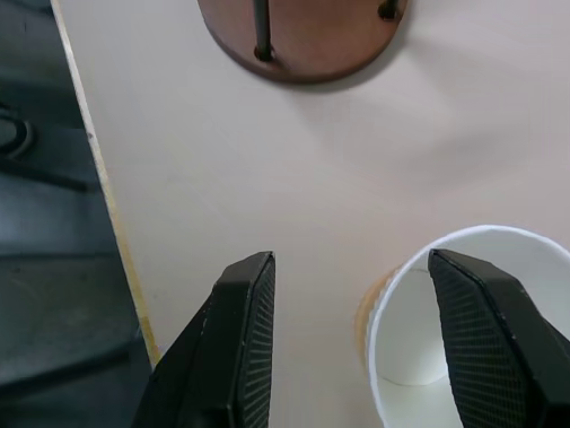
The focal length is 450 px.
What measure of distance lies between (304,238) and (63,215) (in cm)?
82.2

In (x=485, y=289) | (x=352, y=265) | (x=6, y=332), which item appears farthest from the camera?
(x=6, y=332)

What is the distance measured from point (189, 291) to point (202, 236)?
0.026 m

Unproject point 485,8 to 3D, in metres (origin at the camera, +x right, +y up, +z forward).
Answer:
(0.105, 0.107, 0.227)

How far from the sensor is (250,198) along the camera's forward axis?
21.3 cm

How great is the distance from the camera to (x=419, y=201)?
0.214m

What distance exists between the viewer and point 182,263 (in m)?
0.209

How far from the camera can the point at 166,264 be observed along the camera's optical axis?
20.8cm

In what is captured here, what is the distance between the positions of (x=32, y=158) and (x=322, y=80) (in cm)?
87.4

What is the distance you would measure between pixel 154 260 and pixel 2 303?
0.489 feet

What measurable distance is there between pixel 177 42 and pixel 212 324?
0.186 m

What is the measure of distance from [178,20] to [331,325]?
0.166m

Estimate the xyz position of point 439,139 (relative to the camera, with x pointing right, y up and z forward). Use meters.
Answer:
(0.077, 0.037, 0.218)

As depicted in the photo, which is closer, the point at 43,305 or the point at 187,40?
the point at 187,40

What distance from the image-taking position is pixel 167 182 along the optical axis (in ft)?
0.700

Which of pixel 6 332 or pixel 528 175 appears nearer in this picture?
pixel 528 175

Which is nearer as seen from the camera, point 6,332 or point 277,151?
point 277,151

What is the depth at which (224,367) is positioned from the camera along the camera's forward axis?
0.063 m

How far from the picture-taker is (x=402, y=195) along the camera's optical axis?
21.5 centimetres

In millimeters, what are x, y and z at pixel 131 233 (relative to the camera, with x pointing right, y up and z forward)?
(-71, -9, 211)

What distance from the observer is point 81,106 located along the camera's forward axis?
0.719 ft

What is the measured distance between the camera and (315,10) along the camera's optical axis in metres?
0.217

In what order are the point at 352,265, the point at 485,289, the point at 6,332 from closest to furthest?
the point at 485,289 → the point at 352,265 → the point at 6,332
